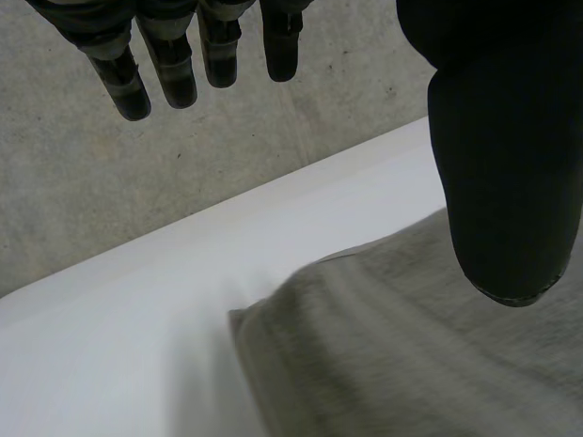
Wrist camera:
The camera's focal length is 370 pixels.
How far is the point at (102,171) from where the picture was taken? Roughly is fine.
Answer:
That's 58 cm.
How far is the towel located at (389,351) from where the picture was taken? Roughly is fine.
Answer:
That's 21 cm.
How far is the point at (64,382) from where the picture was taken? Roughly is fine.
Answer:
That's 29 cm.
